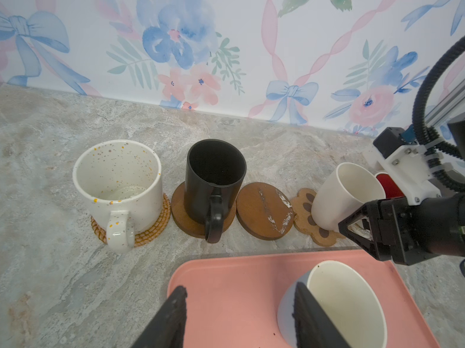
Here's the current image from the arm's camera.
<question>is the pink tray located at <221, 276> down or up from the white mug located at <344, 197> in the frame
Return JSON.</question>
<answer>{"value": "down"}</answer>
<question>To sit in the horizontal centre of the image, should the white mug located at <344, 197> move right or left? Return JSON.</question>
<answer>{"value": "left"}</answer>
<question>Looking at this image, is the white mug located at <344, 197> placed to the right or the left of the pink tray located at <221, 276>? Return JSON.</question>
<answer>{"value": "right"}</answer>
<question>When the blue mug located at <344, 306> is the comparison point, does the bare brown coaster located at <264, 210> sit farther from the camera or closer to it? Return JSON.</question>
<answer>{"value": "farther"}</answer>
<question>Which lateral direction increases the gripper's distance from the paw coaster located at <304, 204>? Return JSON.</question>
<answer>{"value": "left"}</answer>
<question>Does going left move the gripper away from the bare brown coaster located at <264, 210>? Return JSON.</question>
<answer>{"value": true}</answer>
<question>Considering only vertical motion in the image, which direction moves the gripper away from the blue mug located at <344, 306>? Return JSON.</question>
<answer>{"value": "up"}</answer>
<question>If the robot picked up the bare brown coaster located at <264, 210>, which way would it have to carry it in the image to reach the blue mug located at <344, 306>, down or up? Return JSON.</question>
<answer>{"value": "down"}</answer>
